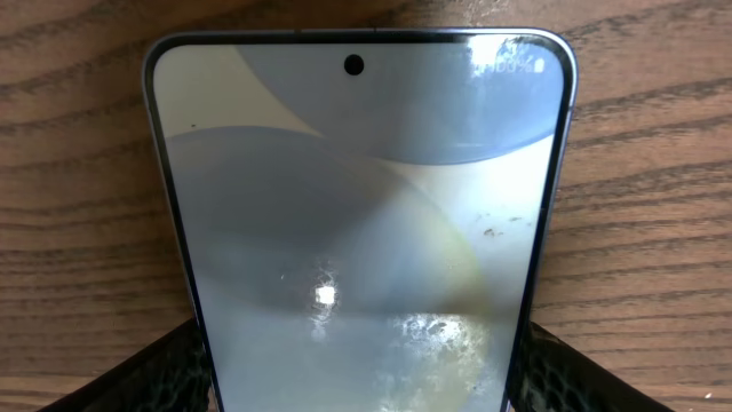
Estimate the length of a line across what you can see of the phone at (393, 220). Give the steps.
True size ≈ 7.3 cm
Edge pixels: (175, 222), (547, 219)
Apparent size = √((547 − 175)² + (222 − 219)²) = 372 px
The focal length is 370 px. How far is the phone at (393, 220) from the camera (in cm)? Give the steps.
Depth = focal length × true size ÷ apparent size = 370 × 7.3 ÷ 372 = 7.3 cm
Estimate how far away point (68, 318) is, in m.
0.098
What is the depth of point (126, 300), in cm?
9.5
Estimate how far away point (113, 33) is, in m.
0.070
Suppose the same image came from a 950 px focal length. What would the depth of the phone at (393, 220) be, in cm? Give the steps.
Depth = focal length × true size ÷ apparent size = 950 × 7.3 ÷ 372 = 18.6 cm
